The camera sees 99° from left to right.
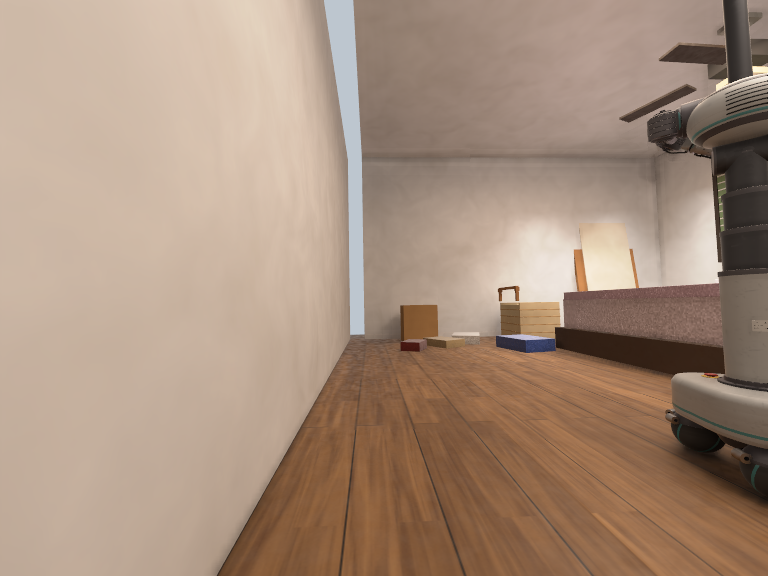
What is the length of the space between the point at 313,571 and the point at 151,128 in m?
0.83

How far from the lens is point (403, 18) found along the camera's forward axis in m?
2.58

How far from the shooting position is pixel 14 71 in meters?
0.28

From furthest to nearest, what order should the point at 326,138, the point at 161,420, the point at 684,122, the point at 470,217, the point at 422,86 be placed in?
the point at 470,217
the point at 422,86
the point at 326,138
the point at 684,122
the point at 161,420

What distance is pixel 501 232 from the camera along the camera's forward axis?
16.564 feet

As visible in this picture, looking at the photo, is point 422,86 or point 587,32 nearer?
point 587,32

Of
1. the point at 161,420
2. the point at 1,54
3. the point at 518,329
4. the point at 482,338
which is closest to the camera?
the point at 1,54

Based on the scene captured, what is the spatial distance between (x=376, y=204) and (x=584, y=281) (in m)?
3.40

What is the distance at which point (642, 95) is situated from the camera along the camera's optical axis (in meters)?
3.62

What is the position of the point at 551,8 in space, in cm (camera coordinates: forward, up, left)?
(252.1, 216.0, -129.5)

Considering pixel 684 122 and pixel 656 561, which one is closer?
pixel 656 561

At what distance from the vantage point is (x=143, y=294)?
1.450ft

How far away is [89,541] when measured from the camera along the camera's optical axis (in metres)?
0.35

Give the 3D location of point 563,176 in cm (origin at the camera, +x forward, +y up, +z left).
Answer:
(513.7, 175.6, -282.7)

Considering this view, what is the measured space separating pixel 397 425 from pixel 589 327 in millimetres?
2531

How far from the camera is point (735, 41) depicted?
3.266 feet

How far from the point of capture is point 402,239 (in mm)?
4976

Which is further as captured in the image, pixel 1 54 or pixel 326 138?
pixel 326 138

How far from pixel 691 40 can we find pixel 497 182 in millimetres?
2468

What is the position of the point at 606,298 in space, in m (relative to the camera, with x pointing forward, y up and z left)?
(2.839, -0.091, -1.937)

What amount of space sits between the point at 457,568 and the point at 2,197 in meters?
0.86

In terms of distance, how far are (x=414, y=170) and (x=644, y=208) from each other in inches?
145.73

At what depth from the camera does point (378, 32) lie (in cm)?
271.4
